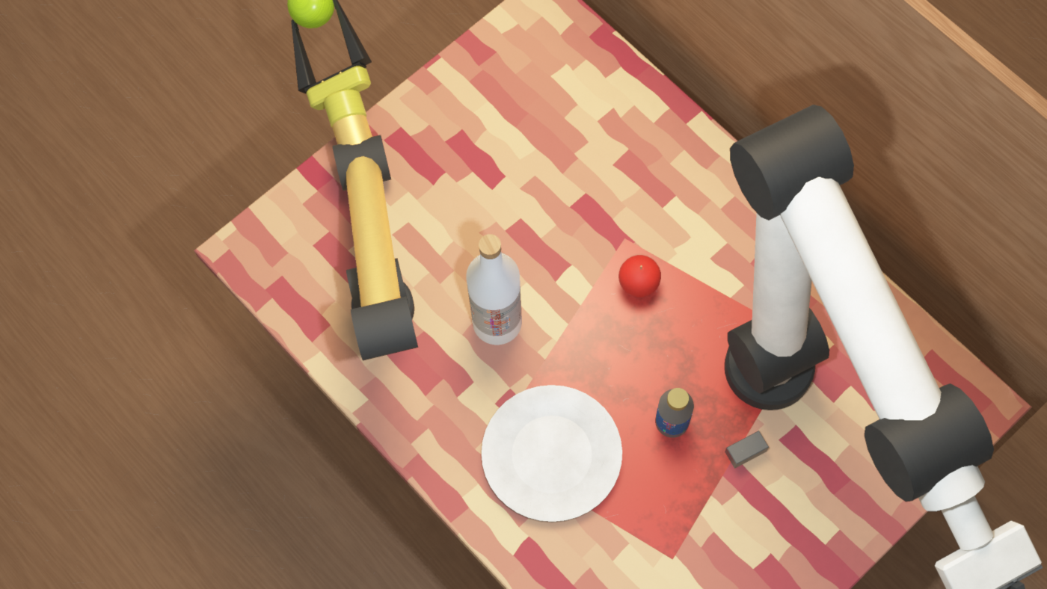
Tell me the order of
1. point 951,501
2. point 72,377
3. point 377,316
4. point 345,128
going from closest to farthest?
point 951,501, point 377,316, point 345,128, point 72,377

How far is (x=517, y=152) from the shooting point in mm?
2443

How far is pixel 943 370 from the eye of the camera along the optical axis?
2298 millimetres

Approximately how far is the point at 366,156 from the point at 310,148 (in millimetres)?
820

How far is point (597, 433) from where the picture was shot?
2.261 metres

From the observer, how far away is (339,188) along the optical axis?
2.425m

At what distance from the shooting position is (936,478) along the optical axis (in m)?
1.757

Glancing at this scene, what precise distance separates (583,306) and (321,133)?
1.026 m

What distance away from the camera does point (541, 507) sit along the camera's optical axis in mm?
2221

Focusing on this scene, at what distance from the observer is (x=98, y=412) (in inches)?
116.19

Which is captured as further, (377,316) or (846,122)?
(846,122)

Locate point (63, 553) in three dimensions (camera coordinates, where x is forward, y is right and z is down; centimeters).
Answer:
(285.3, -85.9, 48.4)

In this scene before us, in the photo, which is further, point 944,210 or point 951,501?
point 944,210

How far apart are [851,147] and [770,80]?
0.165m

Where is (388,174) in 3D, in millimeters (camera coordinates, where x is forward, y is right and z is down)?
(2377, -210, -187)

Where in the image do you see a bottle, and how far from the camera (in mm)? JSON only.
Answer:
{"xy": [494, 293], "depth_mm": 2141}

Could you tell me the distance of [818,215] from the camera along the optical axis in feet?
5.839

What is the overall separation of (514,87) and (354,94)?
26.7 centimetres
